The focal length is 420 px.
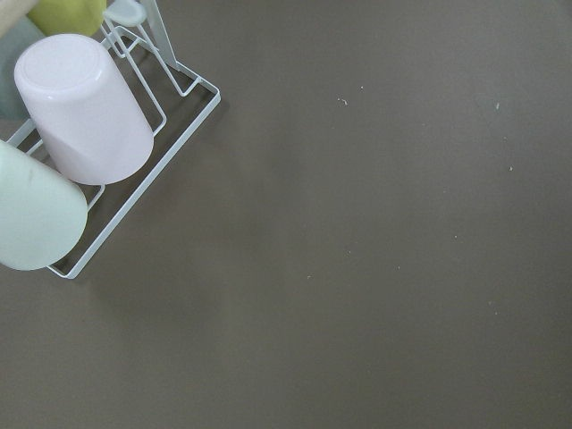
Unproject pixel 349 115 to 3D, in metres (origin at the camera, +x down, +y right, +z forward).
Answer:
(-0.105, 0.066, 0.430)

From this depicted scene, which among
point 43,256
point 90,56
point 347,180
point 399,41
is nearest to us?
point 90,56

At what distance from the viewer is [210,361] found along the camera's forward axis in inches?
14.27

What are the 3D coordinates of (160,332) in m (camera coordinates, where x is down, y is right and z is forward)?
(0.101, -0.111, 0.366)

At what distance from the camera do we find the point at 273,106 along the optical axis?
427mm

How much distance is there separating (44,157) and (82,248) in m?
0.096

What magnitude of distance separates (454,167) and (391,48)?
5.82 inches

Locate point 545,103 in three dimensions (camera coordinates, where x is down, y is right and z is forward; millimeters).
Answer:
(-123, 280, 448)

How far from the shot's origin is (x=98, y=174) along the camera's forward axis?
0.975 feet

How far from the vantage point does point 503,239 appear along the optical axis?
1.334 feet

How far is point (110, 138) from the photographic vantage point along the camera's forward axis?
279 millimetres

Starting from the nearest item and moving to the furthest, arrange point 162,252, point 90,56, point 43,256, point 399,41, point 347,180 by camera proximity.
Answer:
point 90,56
point 43,256
point 162,252
point 347,180
point 399,41

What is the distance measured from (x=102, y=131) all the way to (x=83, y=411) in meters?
0.237

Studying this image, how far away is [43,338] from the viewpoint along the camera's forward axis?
359 mm

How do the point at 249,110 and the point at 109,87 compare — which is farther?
the point at 249,110

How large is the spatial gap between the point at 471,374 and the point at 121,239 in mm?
341

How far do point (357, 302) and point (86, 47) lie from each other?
0.292m

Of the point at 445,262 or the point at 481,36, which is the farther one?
the point at 481,36

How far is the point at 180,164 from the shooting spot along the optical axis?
1.331 feet

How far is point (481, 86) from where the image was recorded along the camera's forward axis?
44.8 centimetres

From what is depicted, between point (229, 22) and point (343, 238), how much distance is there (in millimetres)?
263

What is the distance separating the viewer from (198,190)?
40.0 cm
